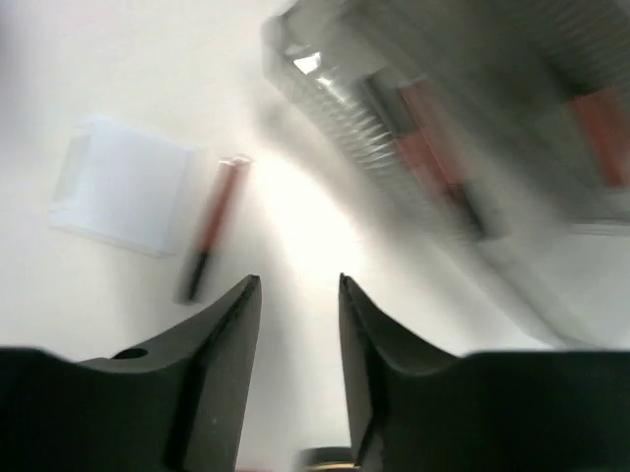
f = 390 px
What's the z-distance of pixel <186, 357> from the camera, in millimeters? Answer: 71
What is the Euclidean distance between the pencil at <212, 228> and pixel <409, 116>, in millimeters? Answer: 157
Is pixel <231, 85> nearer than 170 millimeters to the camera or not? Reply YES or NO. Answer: NO
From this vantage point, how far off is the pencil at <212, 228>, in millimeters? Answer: 261
